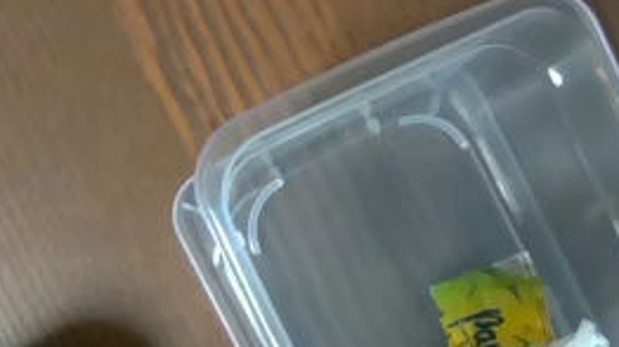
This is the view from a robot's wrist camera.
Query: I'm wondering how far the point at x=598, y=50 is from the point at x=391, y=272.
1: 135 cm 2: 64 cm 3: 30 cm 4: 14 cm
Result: 4
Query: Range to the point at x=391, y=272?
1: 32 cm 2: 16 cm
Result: 1
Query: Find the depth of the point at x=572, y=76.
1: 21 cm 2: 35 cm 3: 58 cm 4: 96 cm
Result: 2
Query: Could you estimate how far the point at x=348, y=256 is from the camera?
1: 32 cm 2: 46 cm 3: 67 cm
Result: 1
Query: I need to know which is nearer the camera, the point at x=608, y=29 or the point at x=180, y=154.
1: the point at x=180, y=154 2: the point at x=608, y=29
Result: 1
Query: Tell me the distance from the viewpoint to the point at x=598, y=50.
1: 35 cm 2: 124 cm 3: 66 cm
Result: 1
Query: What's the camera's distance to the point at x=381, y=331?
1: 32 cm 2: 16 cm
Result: 1
